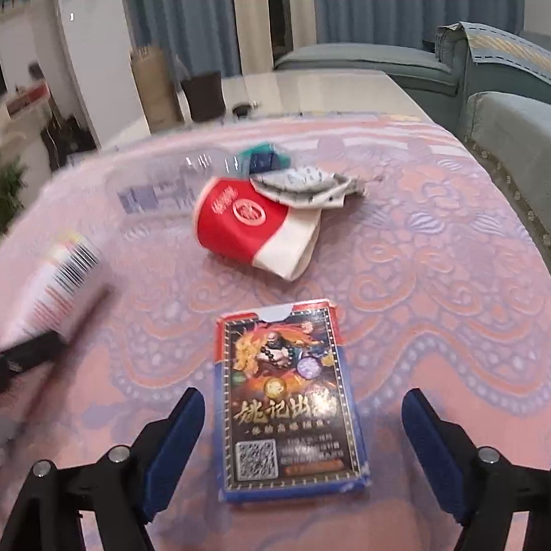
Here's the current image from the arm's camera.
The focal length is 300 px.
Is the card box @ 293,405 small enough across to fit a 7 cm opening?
yes
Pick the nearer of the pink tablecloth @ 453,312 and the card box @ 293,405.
Pretty sure it's the card box.
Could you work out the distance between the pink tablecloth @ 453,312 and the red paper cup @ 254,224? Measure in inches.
Around 4.9 in, point to point.
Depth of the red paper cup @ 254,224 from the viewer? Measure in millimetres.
The red paper cup @ 254,224 sits about 166 mm away.
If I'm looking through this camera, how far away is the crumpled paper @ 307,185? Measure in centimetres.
I'd say 17.6 cm.
